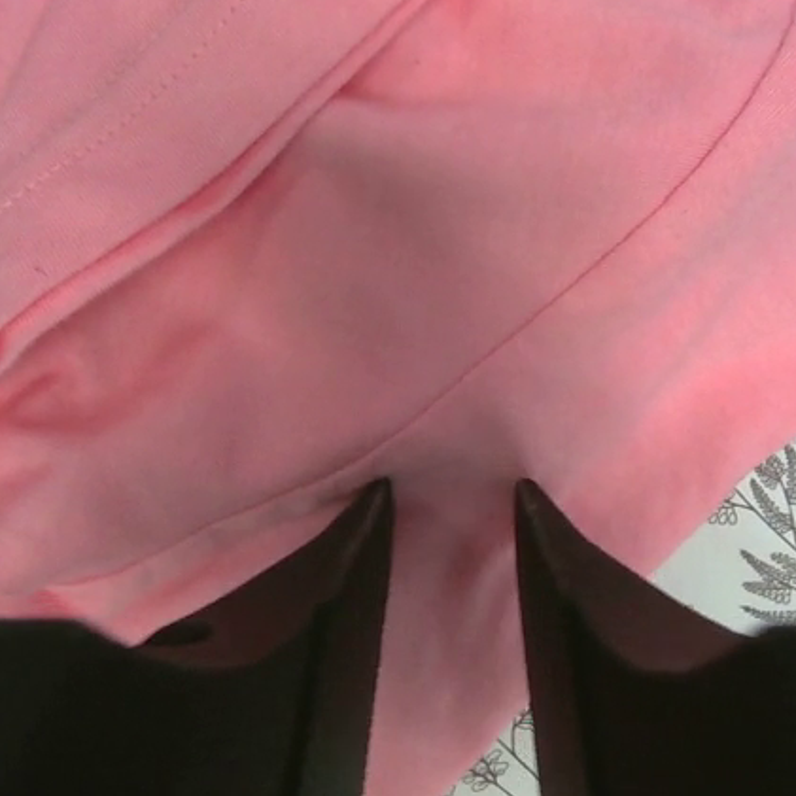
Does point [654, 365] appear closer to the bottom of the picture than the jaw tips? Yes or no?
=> no
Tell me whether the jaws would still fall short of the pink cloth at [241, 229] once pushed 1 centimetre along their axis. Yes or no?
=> yes
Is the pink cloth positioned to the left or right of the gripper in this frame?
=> left
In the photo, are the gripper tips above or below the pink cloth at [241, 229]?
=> below
